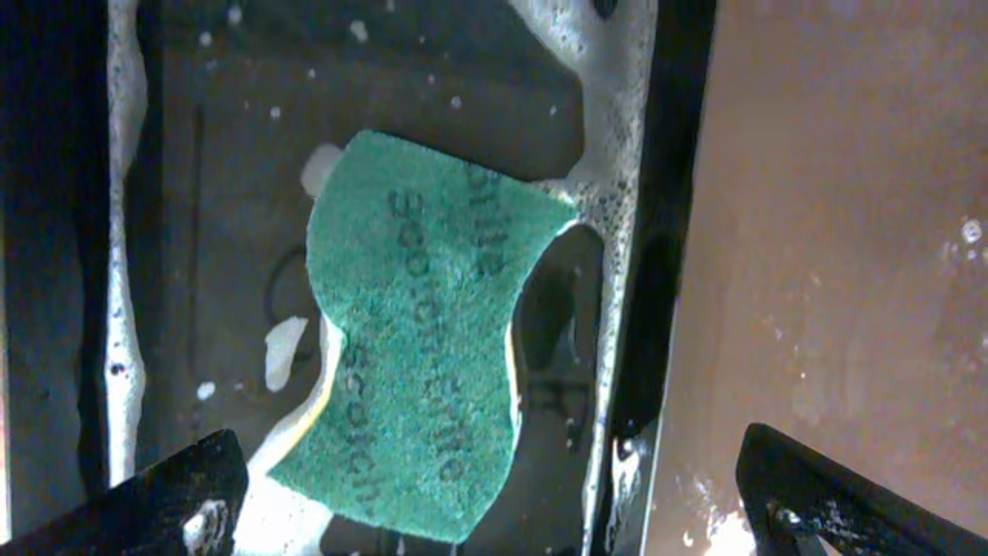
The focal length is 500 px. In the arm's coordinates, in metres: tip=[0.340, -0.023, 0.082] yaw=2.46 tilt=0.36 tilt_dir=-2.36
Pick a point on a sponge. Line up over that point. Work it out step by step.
Sponge: pixel (425, 355)
Where the gripper would land: (484, 370)
Offset right in the picture ≈ -0.018 m
Offset up in the picture ≈ 0.005 m
Picture right, in the arm's axes = (cos(yaw), sin(yaw)) = (cos(2.46), sin(2.46)) = (-0.777, 0.630)
Picture up, in the arm's axes = (-sin(yaw), cos(yaw)) = (-0.630, -0.777)
Move = offset right × picture right + offset up × picture up = -0.018 × (-0.777, 0.630) + 0.005 × (-0.630, -0.777) = (0.011, -0.015) m
Goal = tip + move = (0.340, -0.023) + (0.011, -0.015) = (0.351, -0.038) m
Distance to move = √(0.011² + (-0.015)²) = 0.019 m
Lined up before the move (within 0.02 m)? 0.019 < 0.02, so yes
